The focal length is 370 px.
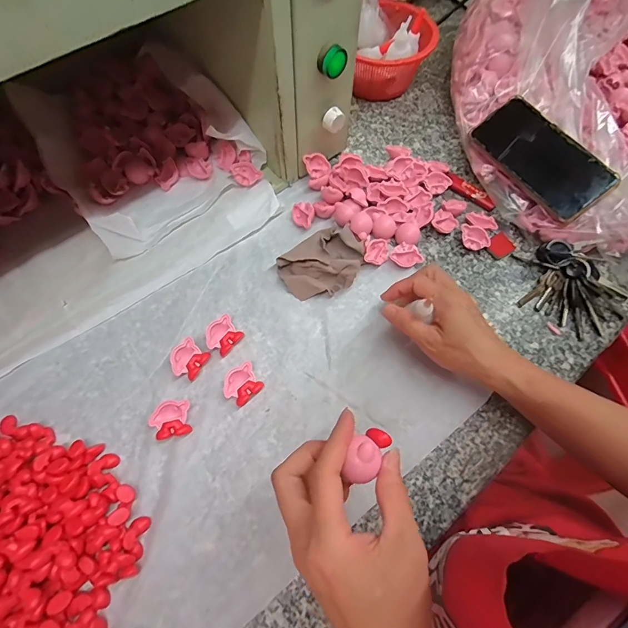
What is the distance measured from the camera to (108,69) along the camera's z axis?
0.48 meters

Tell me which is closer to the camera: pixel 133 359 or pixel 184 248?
pixel 133 359

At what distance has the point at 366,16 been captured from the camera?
0.50 metres

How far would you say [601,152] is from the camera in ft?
1.41

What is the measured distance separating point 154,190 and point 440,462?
1.445 ft

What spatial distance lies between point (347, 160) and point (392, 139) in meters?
0.11

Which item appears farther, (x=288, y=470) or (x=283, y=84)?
(x=283, y=84)

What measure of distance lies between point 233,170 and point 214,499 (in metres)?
0.36

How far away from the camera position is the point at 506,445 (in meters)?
0.36

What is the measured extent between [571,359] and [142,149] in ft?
1.77

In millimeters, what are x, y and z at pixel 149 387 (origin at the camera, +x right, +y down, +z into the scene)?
(-165, 74, 374)

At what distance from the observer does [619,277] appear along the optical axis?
17.09 inches

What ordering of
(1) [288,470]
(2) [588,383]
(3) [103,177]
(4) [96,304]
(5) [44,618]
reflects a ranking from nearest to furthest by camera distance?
(1) [288,470], (5) [44,618], (4) [96,304], (3) [103,177], (2) [588,383]

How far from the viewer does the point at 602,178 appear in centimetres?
41.5

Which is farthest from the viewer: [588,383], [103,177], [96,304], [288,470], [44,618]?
[588,383]

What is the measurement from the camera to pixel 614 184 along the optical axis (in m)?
0.41

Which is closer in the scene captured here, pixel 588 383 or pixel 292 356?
pixel 292 356

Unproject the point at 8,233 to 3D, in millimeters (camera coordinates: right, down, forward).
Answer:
(-347, -92, 423)

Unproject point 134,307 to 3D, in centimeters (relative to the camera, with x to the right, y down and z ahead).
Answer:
(-19.8, -0.8, 41.1)

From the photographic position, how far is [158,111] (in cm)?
48.6

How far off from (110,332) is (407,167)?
40.1 centimetres

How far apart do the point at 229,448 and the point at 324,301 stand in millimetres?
181

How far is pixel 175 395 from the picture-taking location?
0.37 meters
